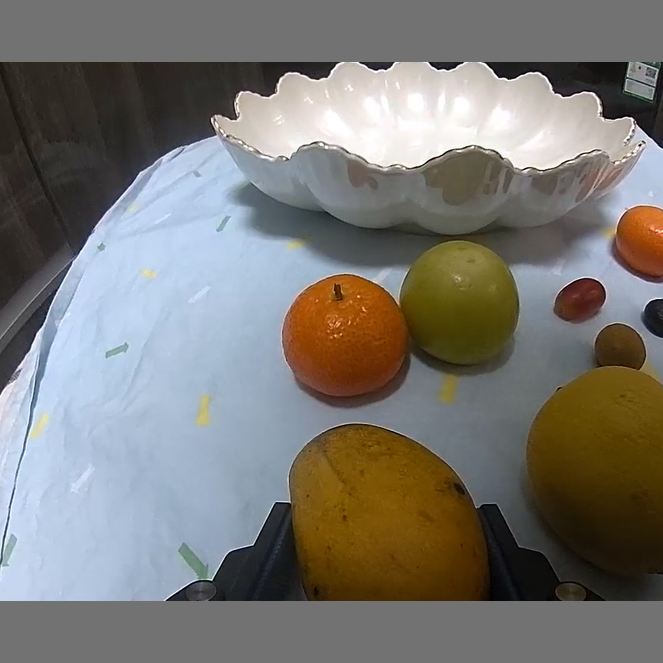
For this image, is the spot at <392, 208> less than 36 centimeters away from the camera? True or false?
true
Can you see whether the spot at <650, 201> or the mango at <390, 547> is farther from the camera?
the spot at <650, 201>
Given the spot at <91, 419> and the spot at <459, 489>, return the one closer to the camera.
the spot at <459, 489>
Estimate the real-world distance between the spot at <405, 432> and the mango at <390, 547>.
about 6.6 centimeters
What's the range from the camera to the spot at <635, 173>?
about 28.8 centimeters
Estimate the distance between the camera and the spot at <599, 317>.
about 17.2 centimeters
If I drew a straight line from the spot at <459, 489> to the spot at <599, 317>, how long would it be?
about 13.3 centimeters
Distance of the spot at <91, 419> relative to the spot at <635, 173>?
about 43.7 centimeters
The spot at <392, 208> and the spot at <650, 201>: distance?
about 23.2 centimeters
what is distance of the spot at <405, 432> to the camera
about 14.3 centimeters
